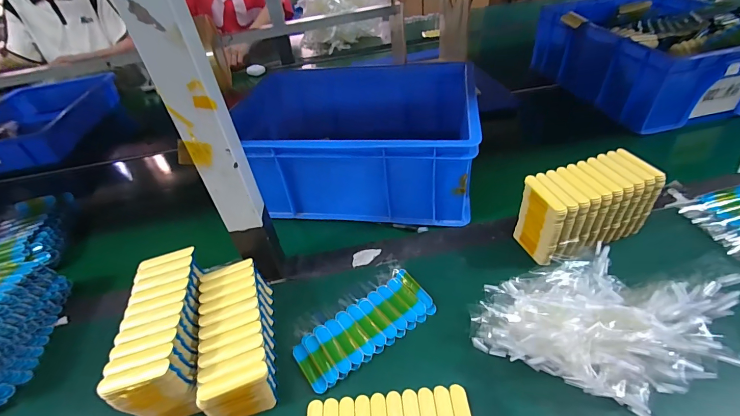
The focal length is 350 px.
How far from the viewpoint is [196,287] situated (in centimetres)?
41.2

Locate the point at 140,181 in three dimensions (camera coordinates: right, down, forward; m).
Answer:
(-0.661, -0.077, 1.020)

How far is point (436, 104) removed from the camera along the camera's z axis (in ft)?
2.327

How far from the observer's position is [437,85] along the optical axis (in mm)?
686

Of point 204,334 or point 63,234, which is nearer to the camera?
point 204,334

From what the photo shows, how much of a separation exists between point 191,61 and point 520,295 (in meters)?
0.385

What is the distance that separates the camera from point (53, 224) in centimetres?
59.3

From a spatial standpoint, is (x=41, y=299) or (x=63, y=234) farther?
(x=63, y=234)

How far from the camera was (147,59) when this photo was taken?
0.960ft

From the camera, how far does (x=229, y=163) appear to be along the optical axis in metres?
0.364

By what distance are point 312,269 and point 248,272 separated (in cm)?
9.8

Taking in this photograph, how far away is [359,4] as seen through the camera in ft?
4.252

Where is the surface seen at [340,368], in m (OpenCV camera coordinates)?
(-0.032, 0.170, 0.374)

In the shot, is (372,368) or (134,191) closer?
(372,368)

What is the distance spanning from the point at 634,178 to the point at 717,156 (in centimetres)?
50.7

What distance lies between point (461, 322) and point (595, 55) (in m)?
0.671

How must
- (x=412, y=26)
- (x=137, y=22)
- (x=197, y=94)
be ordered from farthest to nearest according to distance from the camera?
(x=412, y=26), (x=197, y=94), (x=137, y=22)

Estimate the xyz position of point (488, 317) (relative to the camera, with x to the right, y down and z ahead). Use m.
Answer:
(0.133, 0.123, 0.398)

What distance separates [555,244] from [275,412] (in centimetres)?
36.7

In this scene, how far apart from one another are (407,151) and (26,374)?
537 millimetres

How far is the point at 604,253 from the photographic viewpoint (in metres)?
0.384

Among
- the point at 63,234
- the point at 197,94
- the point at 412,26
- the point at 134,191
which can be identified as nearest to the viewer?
the point at 197,94

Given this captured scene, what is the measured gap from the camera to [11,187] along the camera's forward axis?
31.30 inches
